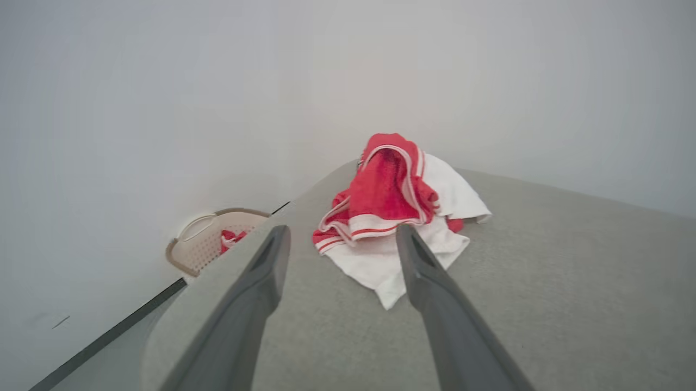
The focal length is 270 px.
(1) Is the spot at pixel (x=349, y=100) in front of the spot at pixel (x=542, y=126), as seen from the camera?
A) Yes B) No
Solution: B) No
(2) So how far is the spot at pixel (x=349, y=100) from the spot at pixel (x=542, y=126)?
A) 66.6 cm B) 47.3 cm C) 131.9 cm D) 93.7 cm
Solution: B) 47.3 cm
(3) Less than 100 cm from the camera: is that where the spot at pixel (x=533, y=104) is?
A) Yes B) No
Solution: A) Yes
